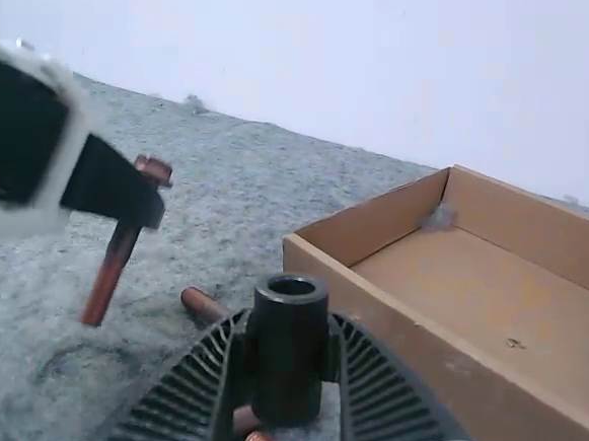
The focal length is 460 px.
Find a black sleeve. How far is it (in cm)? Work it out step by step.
Location: (288, 372)
Opposite edges: (286, 274), (286, 427)
Span in the image = 427 - 274 = 153 px
Physical span: about 3.9 cm
Depth = focal length * physical span / span in the image = 460 * 3.9 / 153 = 11.7 cm
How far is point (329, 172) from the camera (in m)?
0.39
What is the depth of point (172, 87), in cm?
55.8
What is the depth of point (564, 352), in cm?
21.2
